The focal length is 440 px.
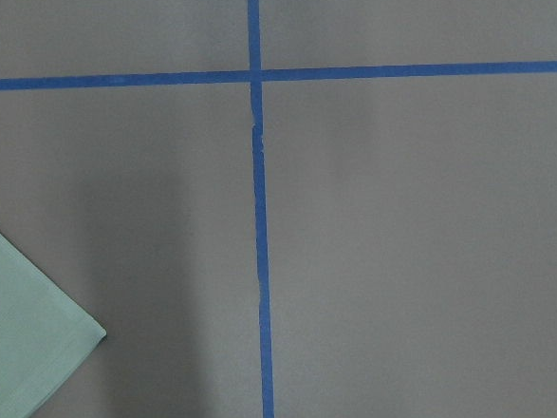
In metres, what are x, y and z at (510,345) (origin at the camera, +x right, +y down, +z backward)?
(0.213, 0.125, -0.403)

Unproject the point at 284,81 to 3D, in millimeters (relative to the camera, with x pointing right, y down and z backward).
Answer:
(5, -114, -391)

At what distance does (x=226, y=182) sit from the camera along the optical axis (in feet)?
1.283

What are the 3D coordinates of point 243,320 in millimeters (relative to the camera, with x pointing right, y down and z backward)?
(-32, 100, -394)

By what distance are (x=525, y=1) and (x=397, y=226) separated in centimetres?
23.4

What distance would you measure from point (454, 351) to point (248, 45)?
0.333 m

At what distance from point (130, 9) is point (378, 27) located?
8.64 inches

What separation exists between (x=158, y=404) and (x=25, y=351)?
0.127 metres

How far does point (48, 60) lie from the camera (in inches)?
15.10

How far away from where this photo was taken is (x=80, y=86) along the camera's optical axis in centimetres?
38.5

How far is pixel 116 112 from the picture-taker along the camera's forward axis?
1.268ft

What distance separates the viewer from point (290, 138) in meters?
0.393

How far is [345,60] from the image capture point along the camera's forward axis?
0.393 m

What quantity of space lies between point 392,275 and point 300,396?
0.454ft

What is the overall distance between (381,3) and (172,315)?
336mm

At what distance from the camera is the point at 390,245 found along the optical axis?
1.305 feet

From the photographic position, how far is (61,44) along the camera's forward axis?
0.384 metres

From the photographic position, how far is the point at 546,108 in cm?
40.0
